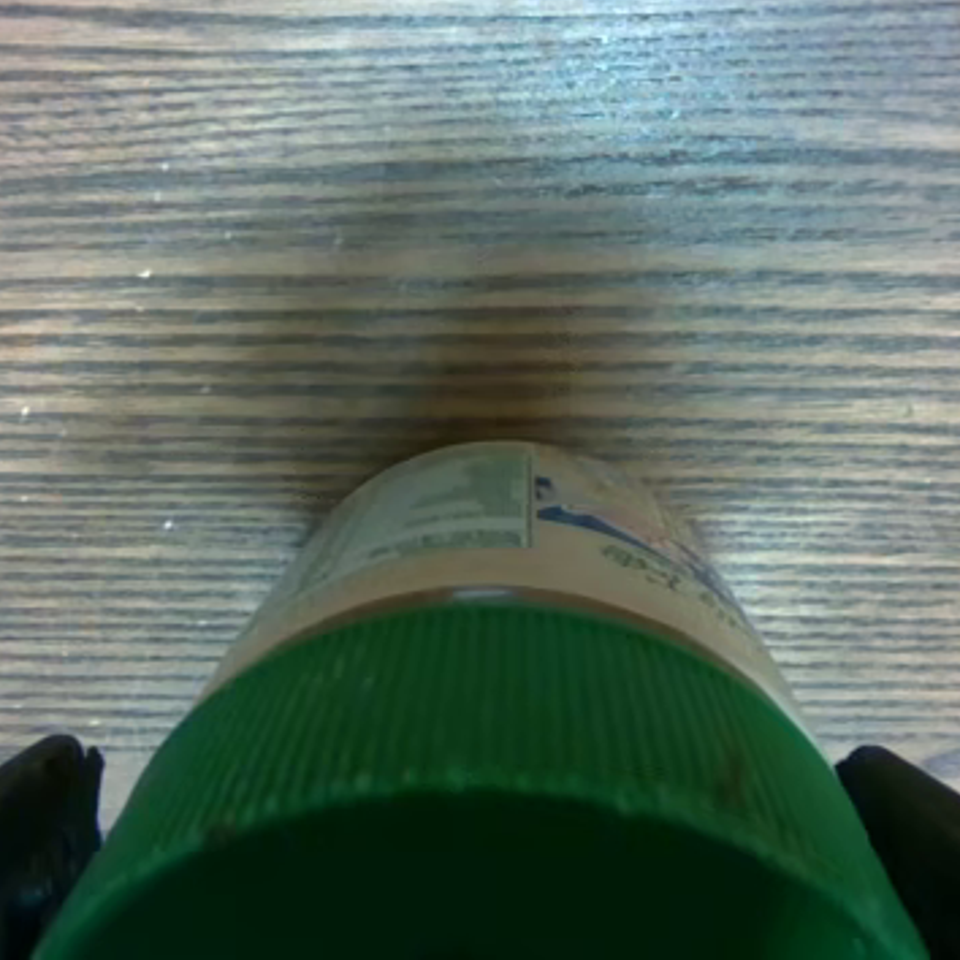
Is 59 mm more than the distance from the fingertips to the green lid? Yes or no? Yes
